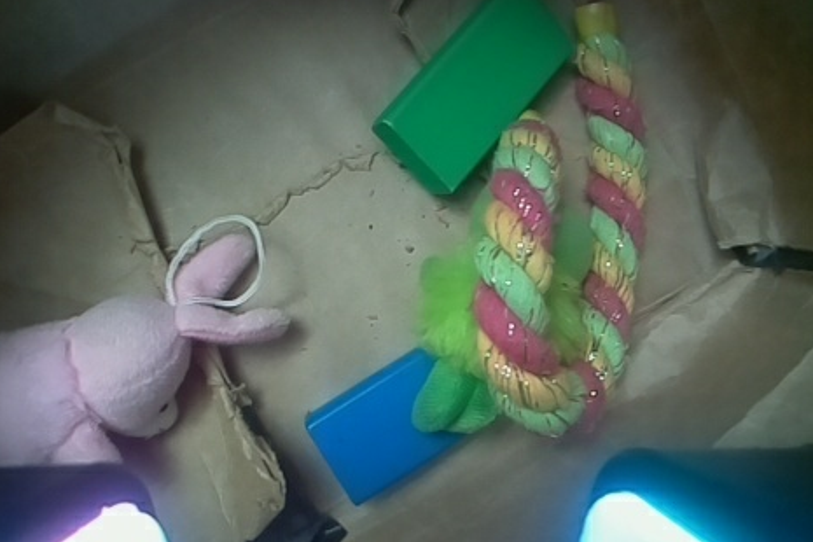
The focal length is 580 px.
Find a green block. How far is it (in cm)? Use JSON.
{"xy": [493, 65], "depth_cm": 16.8}
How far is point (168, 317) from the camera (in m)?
0.16
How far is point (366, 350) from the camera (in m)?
0.19
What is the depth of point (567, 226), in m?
0.17
